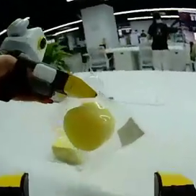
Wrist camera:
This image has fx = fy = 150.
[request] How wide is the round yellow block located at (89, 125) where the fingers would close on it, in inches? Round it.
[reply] 3 inches
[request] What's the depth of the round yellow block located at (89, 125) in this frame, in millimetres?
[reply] 226 millimetres
